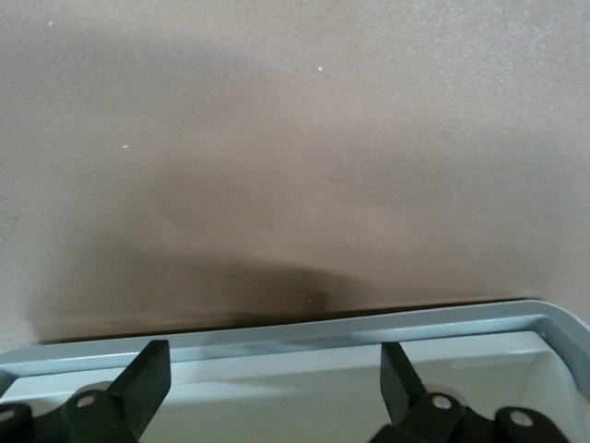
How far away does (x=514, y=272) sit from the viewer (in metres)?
0.174

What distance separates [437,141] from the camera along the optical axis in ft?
0.469

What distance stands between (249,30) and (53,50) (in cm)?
7.0

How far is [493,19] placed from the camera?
0.124 meters

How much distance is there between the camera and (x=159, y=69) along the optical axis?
0.129 meters

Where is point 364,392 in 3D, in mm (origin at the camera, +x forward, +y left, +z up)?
(170, -32, -80)

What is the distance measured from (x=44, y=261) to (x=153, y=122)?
8.8cm

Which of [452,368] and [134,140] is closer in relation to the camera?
[134,140]

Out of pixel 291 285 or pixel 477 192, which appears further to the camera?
pixel 291 285

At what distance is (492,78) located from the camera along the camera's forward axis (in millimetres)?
133

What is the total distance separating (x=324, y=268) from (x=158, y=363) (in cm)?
8.1

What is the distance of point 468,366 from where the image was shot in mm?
164

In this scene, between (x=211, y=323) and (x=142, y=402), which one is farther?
(x=211, y=323)

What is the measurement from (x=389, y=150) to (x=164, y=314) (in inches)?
5.26

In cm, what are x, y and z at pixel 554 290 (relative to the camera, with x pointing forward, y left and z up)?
(17.9, -13.0, -3.3)

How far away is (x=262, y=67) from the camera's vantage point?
12.9 centimetres

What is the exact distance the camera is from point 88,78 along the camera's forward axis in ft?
0.425

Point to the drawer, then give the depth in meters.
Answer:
[304, 335], 0.173 meters
